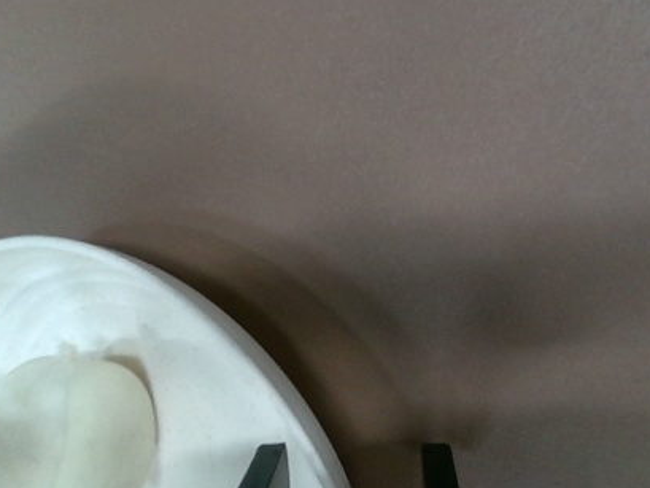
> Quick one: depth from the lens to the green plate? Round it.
I can't find the green plate in this picture.
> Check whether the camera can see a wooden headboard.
No
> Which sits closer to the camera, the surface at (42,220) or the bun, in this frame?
The bun
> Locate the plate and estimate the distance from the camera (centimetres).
(215,347), 16 centimetres
